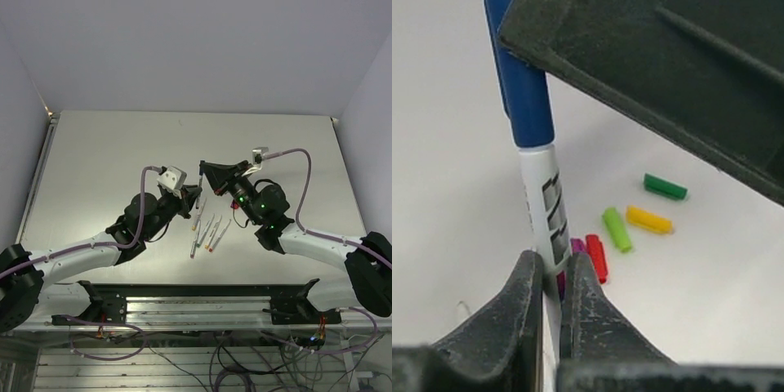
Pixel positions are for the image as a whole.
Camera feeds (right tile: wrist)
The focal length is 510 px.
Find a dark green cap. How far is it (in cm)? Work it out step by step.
Location: (665, 187)
Edges: (644, 180), (685, 196)
Size in pixels = sqrt((685 - 644)^2 + (196 - 180)^2) = 44 px
True size ≈ 4.1 cm
Depth = focal length * true size / size in pixels = 510 * 4.1 / 44 = 47.5 cm
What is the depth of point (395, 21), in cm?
55.8
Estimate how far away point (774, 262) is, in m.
0.45
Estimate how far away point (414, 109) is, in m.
0.48
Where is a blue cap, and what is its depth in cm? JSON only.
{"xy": [517, 61], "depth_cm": 12.1}
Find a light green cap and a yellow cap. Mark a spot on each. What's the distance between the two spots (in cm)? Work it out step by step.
Light green cap: at (617, 229), depth ≈ 42.8 cm
Yellow cap: at (649, 222), depth ≈ 44.0 cm
Gap in the image plane ≈ 2.9 cm
Depth gap = 44.0 - 42.8 = 1.2 cm
Total distance = sqrt(gap in the image plane^2 + depth gap^2) = sqrt(2.9^2 + 1.2^2) = 3.1 cm
